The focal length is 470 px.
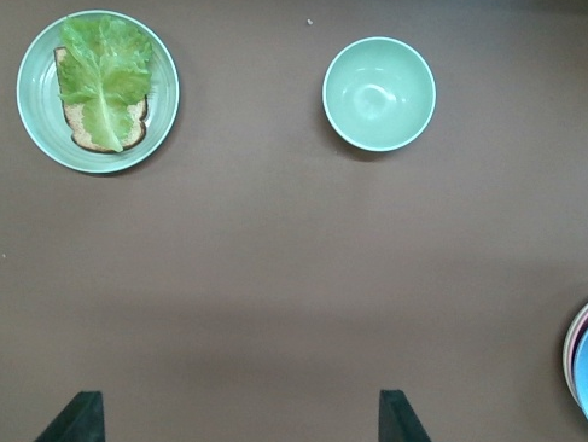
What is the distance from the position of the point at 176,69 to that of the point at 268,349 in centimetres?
37.9

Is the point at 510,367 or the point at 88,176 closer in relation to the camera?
the point at 88,176

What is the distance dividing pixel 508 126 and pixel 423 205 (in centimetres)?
15.3

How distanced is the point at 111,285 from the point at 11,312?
0.135 m

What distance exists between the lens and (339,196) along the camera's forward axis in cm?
60.7

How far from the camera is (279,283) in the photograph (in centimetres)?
60.4

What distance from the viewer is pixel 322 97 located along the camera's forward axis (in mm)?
550

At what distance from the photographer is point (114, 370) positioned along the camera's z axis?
0.593 m

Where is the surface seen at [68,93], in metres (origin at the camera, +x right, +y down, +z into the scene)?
(-0.275, -0.155, 0.554)

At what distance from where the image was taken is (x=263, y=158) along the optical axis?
600 mm

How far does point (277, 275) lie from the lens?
604 mm

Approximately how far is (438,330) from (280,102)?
36.1 centimetres

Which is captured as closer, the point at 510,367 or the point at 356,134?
the point at 356,134

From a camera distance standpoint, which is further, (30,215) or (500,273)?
(500,273)

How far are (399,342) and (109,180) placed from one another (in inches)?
16.91

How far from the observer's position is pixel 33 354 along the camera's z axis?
0.586m

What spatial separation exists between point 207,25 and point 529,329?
0.576m

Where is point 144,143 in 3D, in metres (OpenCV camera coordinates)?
(-0.188, -0.098, 0.578)

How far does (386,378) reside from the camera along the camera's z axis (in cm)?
61.6

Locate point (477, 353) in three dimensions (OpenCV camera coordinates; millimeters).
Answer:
(241, 174, 624)

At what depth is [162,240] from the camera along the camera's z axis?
0.594 m
